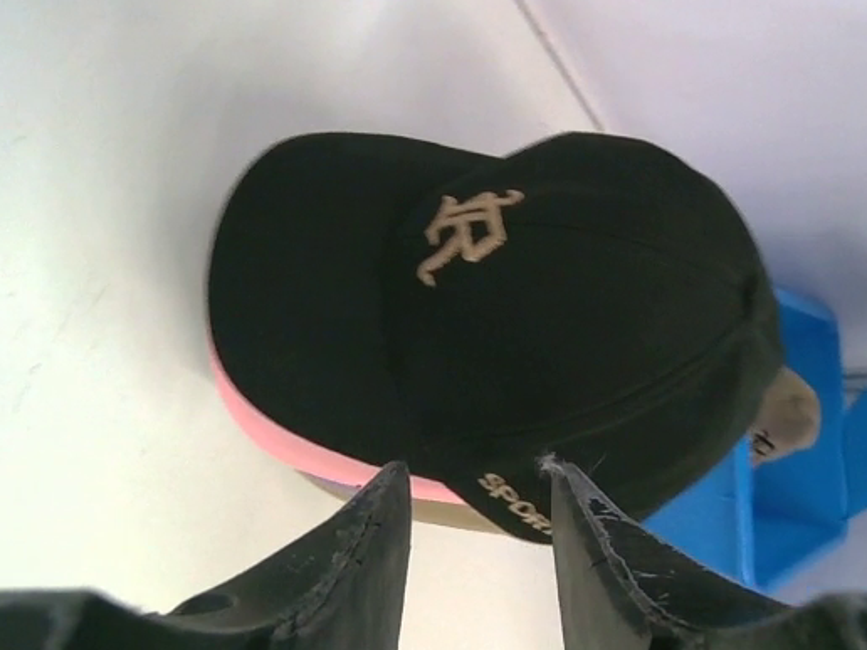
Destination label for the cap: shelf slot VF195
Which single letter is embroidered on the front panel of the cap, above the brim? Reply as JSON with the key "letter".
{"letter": "R"}
Check whether the width of the black hat at pixel (501, 316) is under 8 centimetres.
no
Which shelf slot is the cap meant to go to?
Shelf slot VF195
Tell me the actual length of the black hat at pixel (501, 316). (Unit: centimeters) Roughly is fine. Don't use digits.
twenty-four centimetres
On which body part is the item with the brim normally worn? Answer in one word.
Head
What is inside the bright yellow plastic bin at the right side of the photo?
The bin is blue, not yellow.
